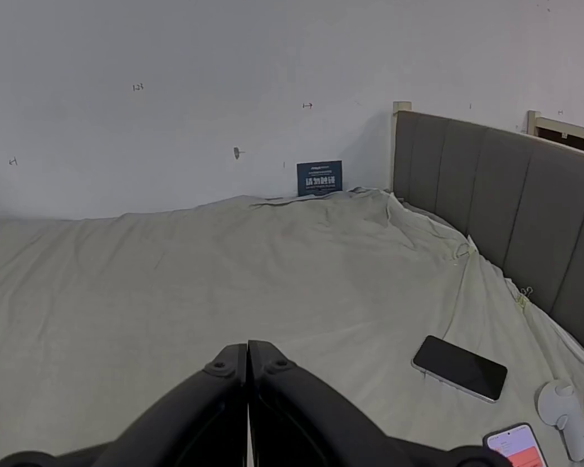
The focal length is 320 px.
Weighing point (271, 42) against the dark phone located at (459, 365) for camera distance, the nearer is the dark phone located at (459, 365).
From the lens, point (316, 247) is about 77.8 centimetres away.
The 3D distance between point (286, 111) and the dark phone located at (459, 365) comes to 95.9 centimetres.
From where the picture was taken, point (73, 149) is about 99.4 centimetres away.
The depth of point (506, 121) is 123.2 centimetres.
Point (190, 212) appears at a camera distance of 107.4 centimetres.
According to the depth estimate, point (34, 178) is 100.2 centimetres from the camera.
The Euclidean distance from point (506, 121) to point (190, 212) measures 146.6 centimetres.
